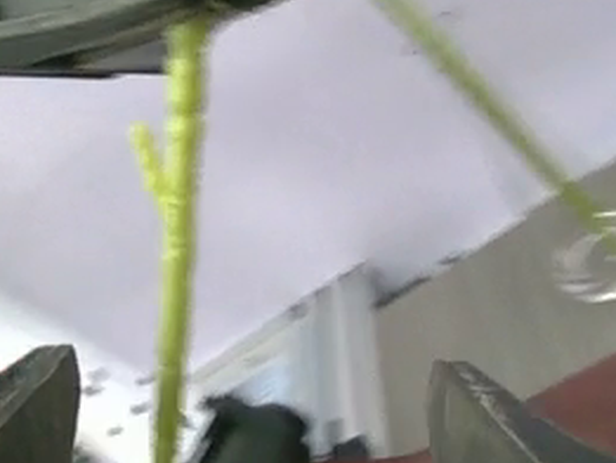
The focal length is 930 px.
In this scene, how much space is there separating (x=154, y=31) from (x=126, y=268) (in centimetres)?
73.0

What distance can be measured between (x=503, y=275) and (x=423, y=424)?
0.131 meters

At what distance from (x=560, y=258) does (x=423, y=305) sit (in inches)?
4.81

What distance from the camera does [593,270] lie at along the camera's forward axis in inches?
24.38

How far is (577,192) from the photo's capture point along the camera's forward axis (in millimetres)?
597

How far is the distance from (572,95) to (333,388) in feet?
0.992

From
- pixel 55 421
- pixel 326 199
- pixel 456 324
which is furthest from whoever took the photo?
pixel 326 199

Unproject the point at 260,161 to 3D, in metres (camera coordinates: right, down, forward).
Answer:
(-0.041, -0.059, 0.793)

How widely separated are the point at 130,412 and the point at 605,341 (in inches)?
11.57

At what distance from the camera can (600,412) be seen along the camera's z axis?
53.5cm

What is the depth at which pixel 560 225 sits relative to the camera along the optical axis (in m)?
0.689

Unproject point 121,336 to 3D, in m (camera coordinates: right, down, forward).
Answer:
(-0.185, 0.104, 0.904)

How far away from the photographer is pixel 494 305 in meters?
0.678

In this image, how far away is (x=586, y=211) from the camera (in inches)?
23.85

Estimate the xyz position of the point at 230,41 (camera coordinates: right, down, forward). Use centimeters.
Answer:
(-6.2, -15.0, 73.5)

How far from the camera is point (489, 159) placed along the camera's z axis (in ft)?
2.583

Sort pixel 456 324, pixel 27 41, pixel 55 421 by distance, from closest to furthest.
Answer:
pixel 55 421 < pixel 27 41 < pixel 456 324

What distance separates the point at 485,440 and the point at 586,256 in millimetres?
541

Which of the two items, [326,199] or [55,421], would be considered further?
[326,199]

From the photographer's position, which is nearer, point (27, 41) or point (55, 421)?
point (55, 421)

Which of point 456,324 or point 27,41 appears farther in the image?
point 456,324

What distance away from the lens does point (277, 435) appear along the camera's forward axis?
1.750 feet

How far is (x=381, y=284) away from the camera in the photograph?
84.4cm
